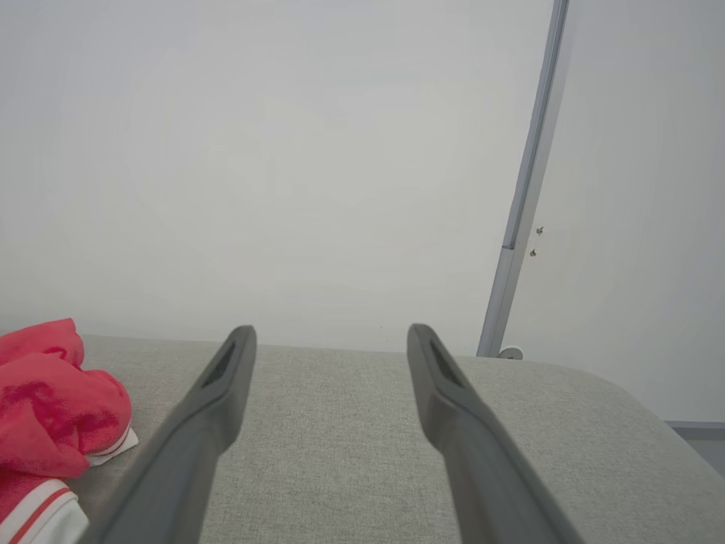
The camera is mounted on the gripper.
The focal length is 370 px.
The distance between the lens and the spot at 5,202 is 49 cm.
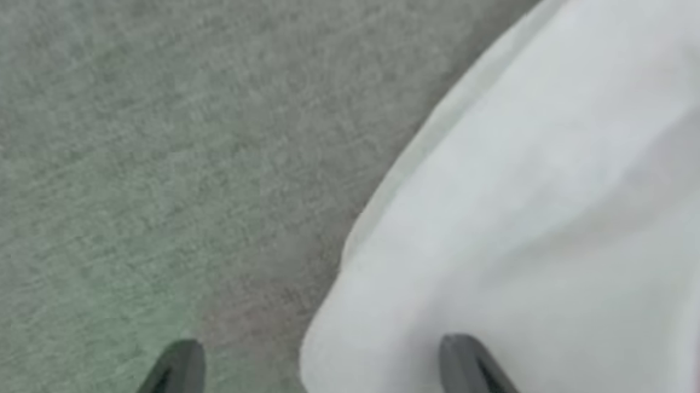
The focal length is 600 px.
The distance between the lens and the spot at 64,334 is 12 cm.
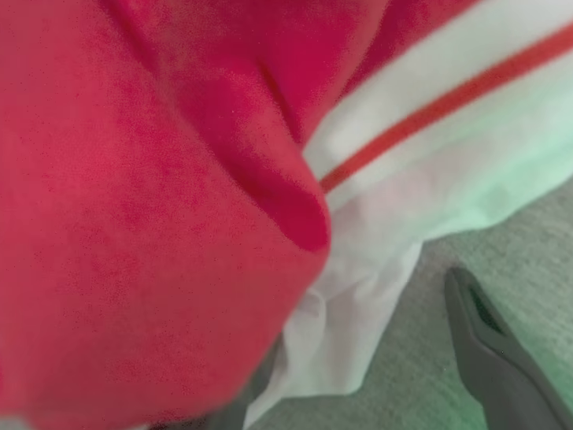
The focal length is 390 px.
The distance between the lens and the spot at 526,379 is 6 cm.
